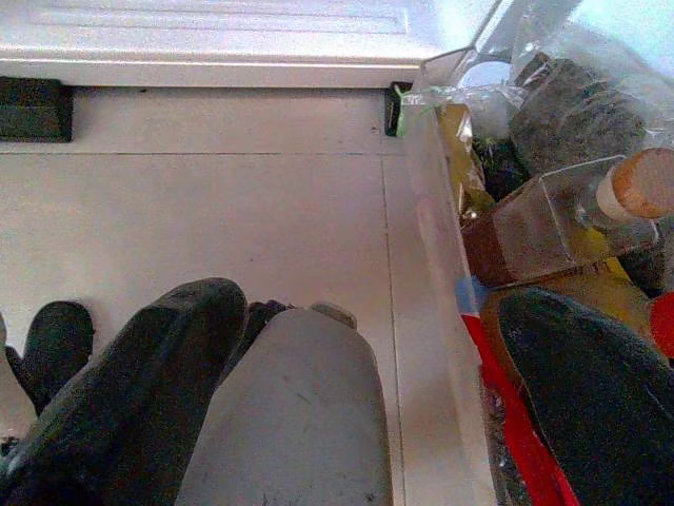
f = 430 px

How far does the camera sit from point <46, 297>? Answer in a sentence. Along the camera's viewing axis, point <46, 297> is 52.1 cm out.
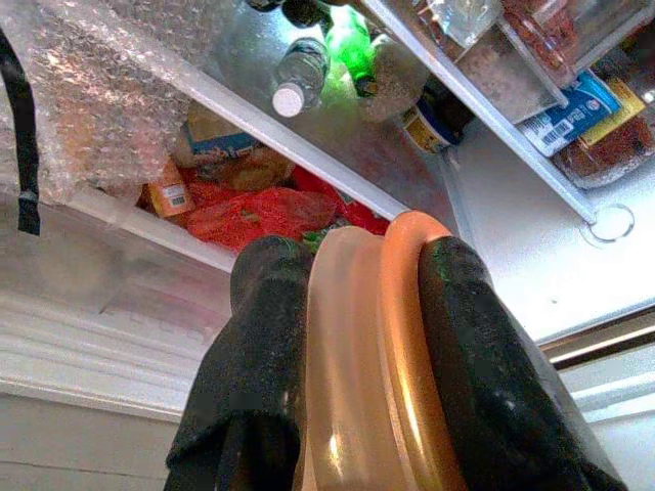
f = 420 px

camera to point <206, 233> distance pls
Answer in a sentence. Seen from the camera, point <206, 233> lies at a depth of 52.5 cm.
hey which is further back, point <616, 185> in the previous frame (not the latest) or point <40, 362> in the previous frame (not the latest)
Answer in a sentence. Given point <616, 185> in the previous frame (not the latest) and point <40, 362> in the previous frame (not the latest), the farther one from the lens is point <40, 362> in the previous frame (not the latest).
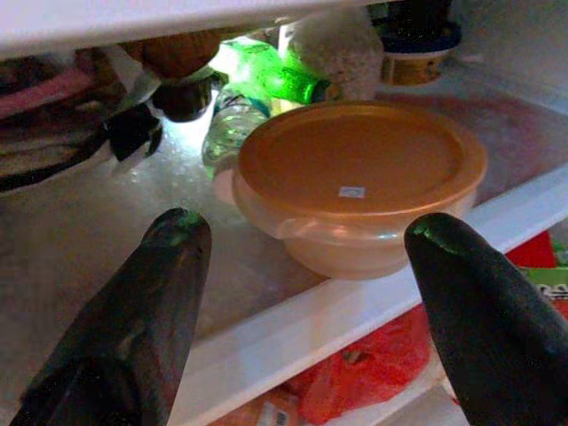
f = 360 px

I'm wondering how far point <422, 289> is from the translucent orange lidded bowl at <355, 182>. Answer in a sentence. The 3D distance between the translucent orange lidded bowl at <355, 182> and point <422, 289> comes to 9.0 cm.
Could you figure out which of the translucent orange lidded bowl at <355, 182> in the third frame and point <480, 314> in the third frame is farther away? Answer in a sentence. For the translucent orange lidded bowl at <355, 182> in the third frame versus point <480, 314> in the third frame, the deeper object is the translucent orange lidded bowl at <355, 182> in the third frame.
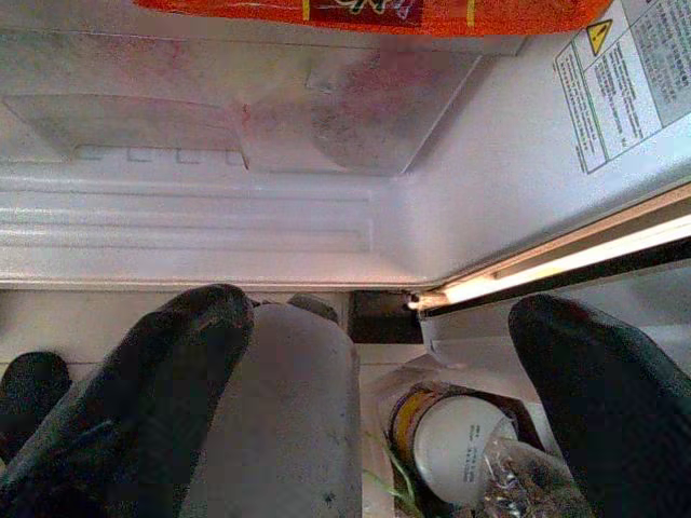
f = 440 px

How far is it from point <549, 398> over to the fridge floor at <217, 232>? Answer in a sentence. In the real scene, point <549, 398> and the fridge floor at <217, 232> are separated by 37.0 cm, point to point.
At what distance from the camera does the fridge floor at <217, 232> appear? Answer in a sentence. The z-distance from the camera to the fridge floor at <217, 232> is 41.7 cm.
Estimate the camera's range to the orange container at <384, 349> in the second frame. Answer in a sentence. In camera coordinates, the orange container at <384, 349> in the second frame has a depth of 7.1 cm.
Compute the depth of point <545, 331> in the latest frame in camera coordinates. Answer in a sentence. The picture puts point <545, 331> in the latest frame at a depth of 9.0 cm.
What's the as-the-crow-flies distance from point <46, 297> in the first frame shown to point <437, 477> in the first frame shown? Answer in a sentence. A straight line from point <46, 297> in the first frame shown to point <437, 477> in the first frame shown would be 53.1 cm long.
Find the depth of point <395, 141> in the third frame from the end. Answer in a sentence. The distance between the lens and point <395, 141> in the third frame from the end is 60.7 cm.
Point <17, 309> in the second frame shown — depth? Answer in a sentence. From the look of it, point <17, 309> in the second frame shown is 59.4 cm from the camera.
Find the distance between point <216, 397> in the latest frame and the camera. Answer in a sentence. The distance between the camera and point <216, 397> in the latest frame comes out to 8.6 cm.
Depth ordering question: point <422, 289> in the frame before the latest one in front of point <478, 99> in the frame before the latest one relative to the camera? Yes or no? Yes
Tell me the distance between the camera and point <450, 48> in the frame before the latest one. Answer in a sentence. The z-distance from the camera to point <450, 48> in the frame before the latest one is 38.8 cm.
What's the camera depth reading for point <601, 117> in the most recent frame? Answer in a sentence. The depth at point <601, 117> in the most recent frame is 18.3 cm.
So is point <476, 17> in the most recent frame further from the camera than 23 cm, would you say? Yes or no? No
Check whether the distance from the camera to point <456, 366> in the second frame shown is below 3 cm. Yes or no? No
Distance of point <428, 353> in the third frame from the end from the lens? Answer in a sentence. The estimated depth of point <428, 353> in the third frame from the end from the camera is 7.3 cm.
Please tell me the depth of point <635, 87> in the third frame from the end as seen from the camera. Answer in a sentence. Relative to the camera, point <635, 87> in the third frame from the end sits at a depth of 40.0 cm.
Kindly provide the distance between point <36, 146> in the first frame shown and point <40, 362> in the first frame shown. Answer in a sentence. distance from point <36, 146> in the first frame shown to point <40, 362> in the first frame shown is roughly 27.7 cm
